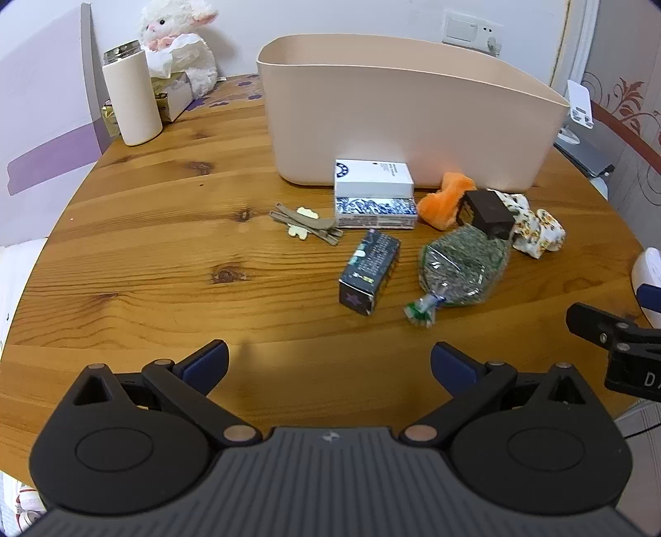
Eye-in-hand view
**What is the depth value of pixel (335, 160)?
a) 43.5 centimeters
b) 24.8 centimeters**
b

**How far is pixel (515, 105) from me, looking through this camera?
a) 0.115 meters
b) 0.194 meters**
b

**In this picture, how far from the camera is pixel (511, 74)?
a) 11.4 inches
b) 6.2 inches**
a

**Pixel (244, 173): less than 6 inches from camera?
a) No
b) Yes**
a

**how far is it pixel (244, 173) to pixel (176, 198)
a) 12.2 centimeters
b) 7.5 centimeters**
b

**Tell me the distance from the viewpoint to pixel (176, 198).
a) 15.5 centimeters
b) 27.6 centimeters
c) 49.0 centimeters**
b

